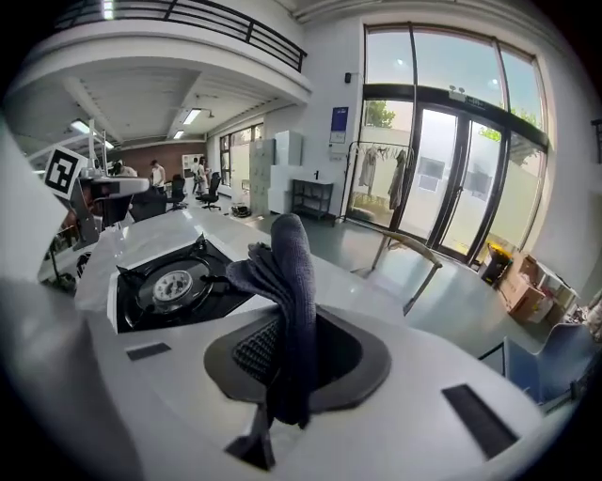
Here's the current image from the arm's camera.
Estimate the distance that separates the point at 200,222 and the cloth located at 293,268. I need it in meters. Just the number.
0.68
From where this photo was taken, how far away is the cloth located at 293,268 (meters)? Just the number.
0.10
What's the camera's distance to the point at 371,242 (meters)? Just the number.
2.08
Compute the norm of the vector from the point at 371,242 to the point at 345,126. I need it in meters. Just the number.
1.98
